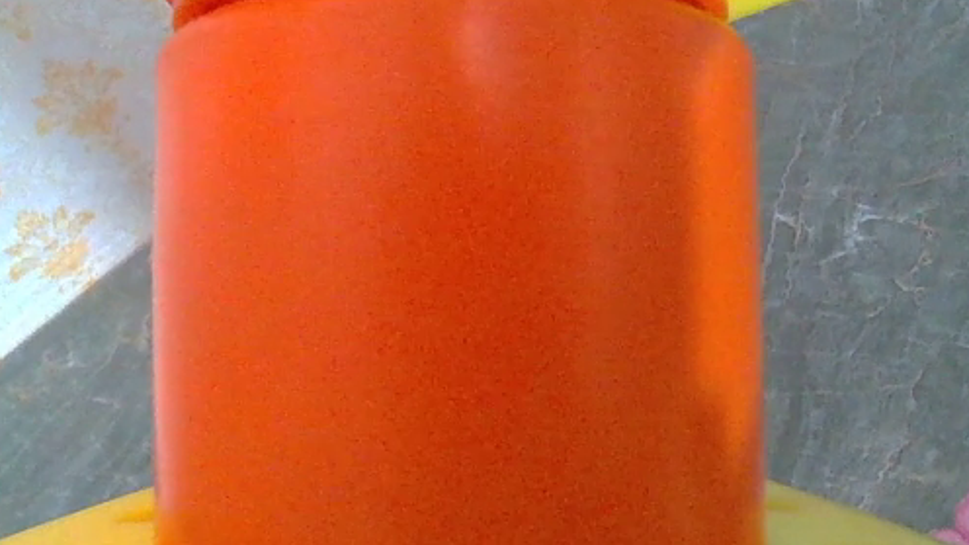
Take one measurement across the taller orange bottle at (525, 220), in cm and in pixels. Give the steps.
Real size ≈ 4.7 cm
Edges: (157, 220), (755, 220)
Size in pixels = 755 − 157 = 598 px
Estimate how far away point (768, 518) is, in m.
0.073
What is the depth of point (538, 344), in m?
0.052
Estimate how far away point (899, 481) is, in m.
0.239
